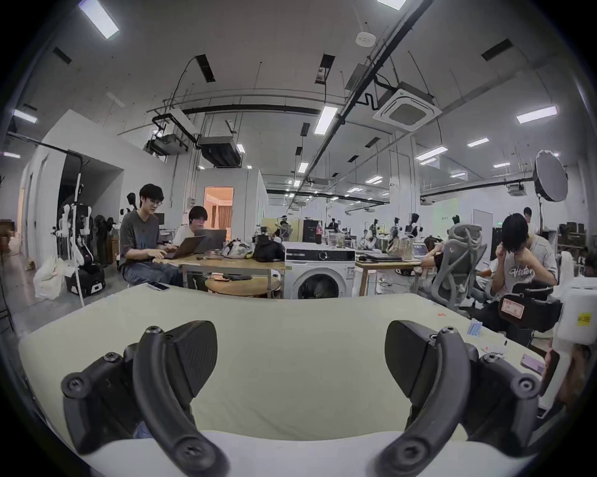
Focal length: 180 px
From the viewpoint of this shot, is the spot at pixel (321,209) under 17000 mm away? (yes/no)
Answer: Yes
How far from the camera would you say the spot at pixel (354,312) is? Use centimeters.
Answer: ~87 cm
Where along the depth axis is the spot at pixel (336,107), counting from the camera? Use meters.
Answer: ~2.78 m
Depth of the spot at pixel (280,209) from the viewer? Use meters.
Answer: ~8.33 m
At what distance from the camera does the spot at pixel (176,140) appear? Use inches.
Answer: ~153 in
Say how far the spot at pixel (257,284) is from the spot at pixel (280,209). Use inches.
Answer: ~272 in
